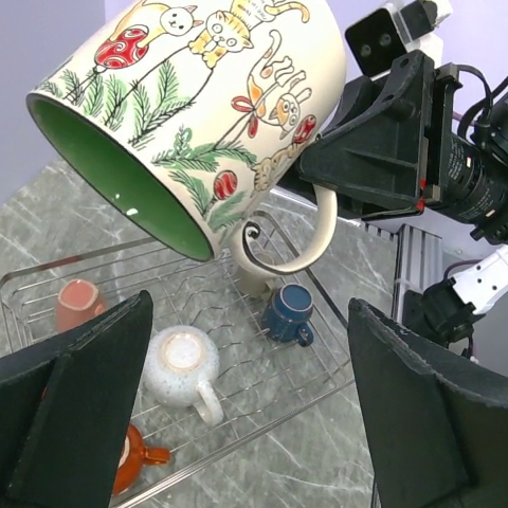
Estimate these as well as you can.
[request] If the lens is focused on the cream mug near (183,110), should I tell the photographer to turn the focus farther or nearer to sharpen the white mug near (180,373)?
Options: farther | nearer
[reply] farther
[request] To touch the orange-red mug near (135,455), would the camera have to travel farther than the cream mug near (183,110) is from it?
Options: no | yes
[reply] yes
